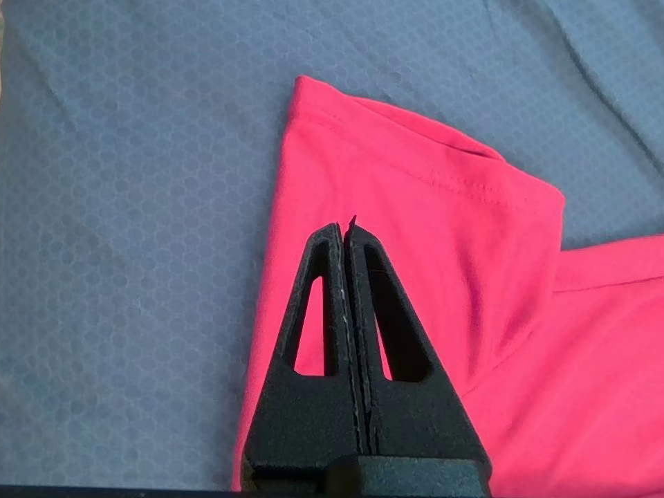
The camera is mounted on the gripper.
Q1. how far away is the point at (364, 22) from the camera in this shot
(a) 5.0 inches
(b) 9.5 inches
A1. b

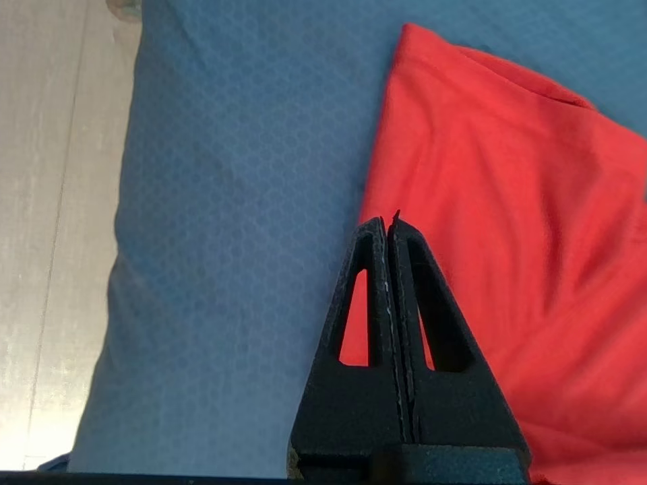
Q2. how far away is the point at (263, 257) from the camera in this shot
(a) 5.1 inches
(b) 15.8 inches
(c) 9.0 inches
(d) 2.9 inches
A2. c

